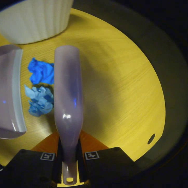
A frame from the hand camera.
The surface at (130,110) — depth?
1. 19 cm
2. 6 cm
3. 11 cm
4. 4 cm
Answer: 1. 19 cm
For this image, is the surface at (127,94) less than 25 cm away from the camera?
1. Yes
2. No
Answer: 1. Yes
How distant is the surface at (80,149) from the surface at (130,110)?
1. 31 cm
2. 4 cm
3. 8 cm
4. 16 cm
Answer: 4. 16 cm
